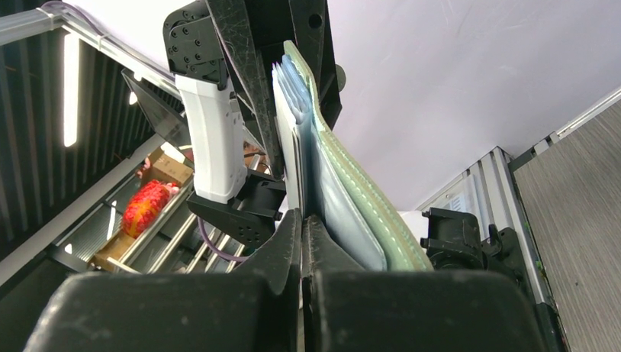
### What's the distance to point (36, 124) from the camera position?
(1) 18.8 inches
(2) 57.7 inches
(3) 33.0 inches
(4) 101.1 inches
(4)

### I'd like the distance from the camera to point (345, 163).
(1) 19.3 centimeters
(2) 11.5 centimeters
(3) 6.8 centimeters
(2)

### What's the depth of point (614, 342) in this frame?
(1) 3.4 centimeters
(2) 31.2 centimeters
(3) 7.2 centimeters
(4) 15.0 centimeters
(2)

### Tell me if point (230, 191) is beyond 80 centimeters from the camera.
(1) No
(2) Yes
(1)

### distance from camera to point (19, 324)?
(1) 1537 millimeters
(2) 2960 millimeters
(2)

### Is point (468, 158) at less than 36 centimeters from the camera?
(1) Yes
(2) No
(2)

